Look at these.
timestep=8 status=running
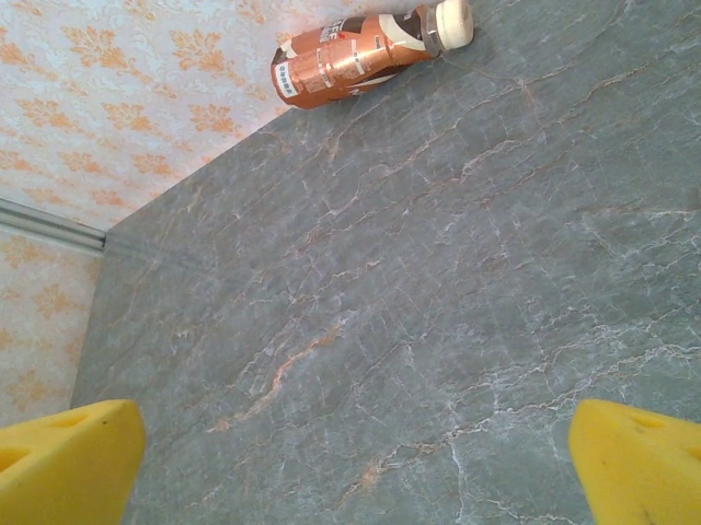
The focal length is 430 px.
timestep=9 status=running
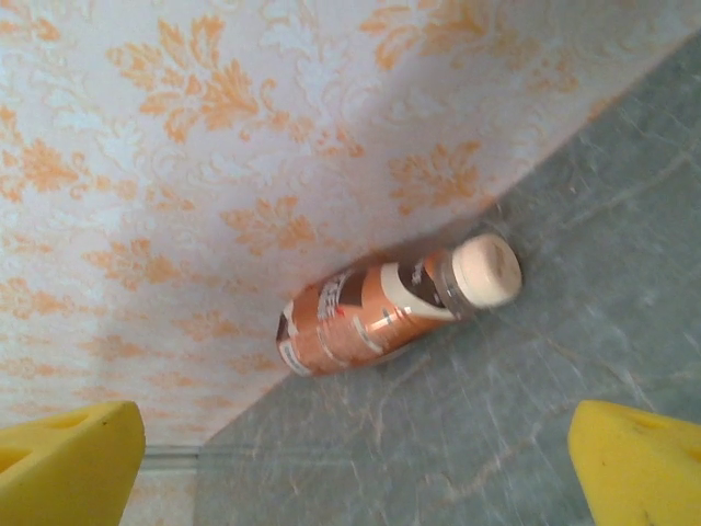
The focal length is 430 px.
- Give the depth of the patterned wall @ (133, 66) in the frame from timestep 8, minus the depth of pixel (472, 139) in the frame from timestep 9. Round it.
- 8 inches
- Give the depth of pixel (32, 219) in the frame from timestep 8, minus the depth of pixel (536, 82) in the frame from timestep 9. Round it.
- 20 inches
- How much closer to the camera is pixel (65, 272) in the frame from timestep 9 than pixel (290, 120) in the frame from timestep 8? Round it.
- 7 inches
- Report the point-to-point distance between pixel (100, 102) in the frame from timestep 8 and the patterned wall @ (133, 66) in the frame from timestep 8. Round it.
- ~3 inches
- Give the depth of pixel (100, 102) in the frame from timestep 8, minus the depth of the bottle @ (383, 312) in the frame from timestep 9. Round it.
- 9 inches
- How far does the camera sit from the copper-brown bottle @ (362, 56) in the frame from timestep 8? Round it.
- ~13 inches
